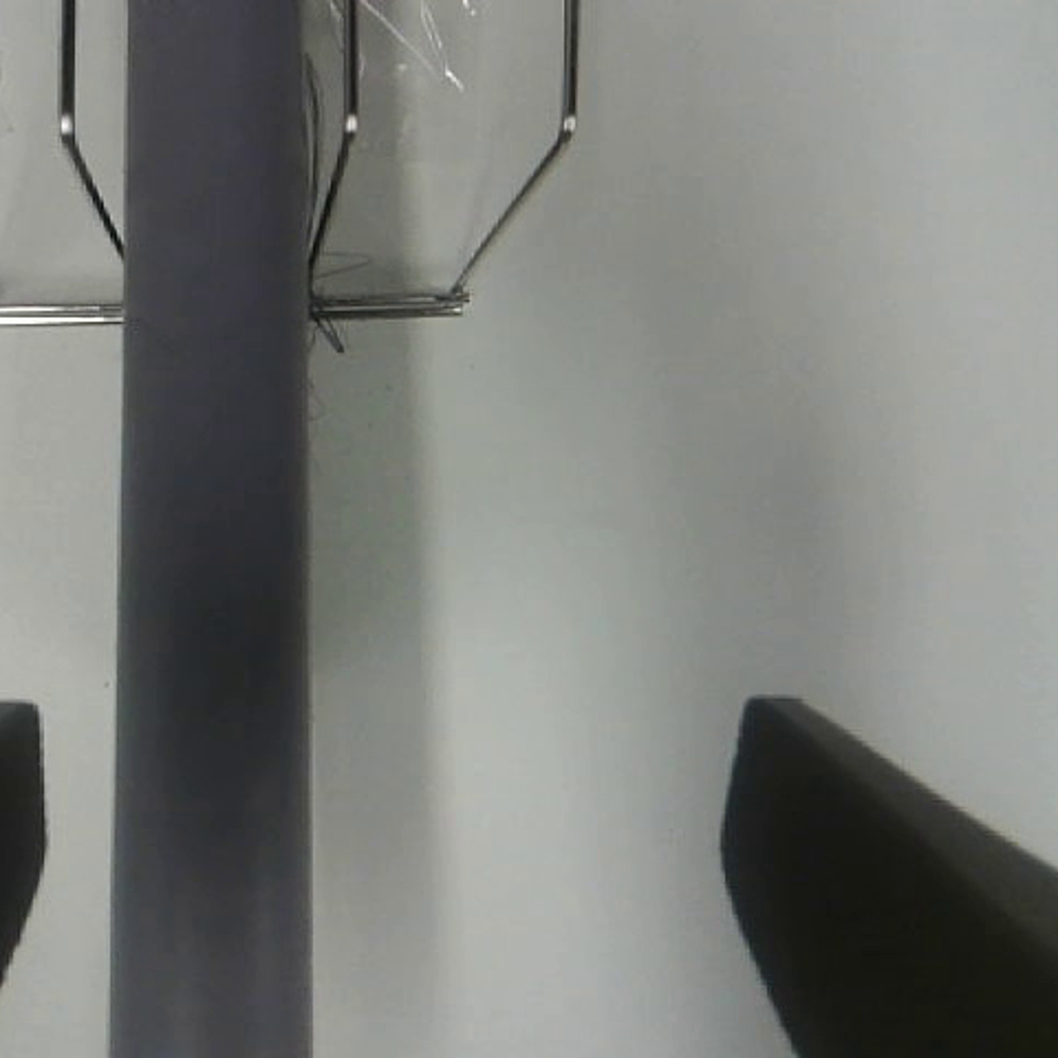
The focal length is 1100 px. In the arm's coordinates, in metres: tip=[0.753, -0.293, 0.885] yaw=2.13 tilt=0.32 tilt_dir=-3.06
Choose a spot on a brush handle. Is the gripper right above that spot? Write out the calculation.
Brush handle: pixel (212, 576)
Going straight down, the gripper lands at: (279, 570)
Offset right in the picture: about -0.018 m
Offset up in the picture: about 0.016 m
Picture right, in the arm's axes = (cos(yaw), sin(yaw)) = (cos(2.13), sin(2.13)) = (-0.531, 0.848)
Picture up, in the arm's axes = (-sin(yaw), cos(yaw)) = (-0.848, -0.531)
Move = offset right * picture right + offset up * picture up = -0.018 * (-0.531, 0.848) + 0.016 * (-0.848, -0.531) = (-0.004, -0.024) m
Target = tip + move = (0.753, -0.293) + (-0.004, -0.024) = (0.749, -0.317) m
Length of the move = sqrt((-0.004)^2 + (-0.024)^2) = 0.024 m
Lined up (within 0.02 m)? 0.024 >= 0.02, so no
